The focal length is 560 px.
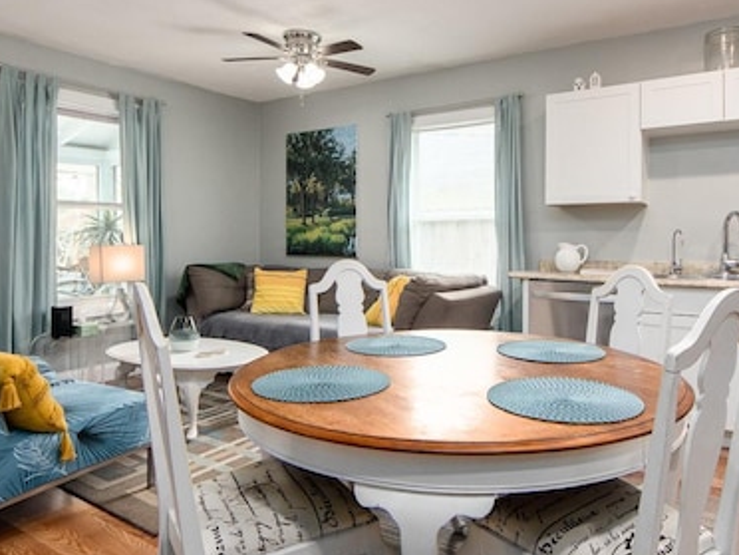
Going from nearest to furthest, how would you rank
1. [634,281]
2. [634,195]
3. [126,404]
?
[634,281], [126,404], [634,195]

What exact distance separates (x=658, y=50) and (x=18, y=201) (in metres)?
4.60

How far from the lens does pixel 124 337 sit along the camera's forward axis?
17.1ft

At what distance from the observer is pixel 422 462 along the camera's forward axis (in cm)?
125

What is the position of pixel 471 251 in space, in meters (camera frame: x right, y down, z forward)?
(0.89, -0.23, 4.69)

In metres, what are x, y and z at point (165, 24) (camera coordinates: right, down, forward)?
(-1.34, -1.72, 3.96)

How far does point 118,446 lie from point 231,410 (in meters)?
1.34

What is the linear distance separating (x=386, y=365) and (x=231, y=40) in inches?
128

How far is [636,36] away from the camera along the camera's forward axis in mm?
3556

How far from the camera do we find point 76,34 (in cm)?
428

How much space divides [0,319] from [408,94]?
11.2 feet

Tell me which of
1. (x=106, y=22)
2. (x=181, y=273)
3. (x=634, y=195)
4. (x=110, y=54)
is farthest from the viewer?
(x=181, y=273)

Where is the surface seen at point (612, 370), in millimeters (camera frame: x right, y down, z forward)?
(764, 291, 1693)

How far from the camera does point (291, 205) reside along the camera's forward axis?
5.95 meters

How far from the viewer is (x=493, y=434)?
1207mm

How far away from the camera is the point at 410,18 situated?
3.56 metres

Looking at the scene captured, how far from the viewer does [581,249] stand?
151 inches

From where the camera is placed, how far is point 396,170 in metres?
4.97

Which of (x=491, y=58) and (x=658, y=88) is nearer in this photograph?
(x=658, y=88)

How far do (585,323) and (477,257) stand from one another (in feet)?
4.68

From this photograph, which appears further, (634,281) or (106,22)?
(106,22)

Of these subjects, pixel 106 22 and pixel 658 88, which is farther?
pixel 106 22

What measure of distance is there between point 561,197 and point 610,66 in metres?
1.05
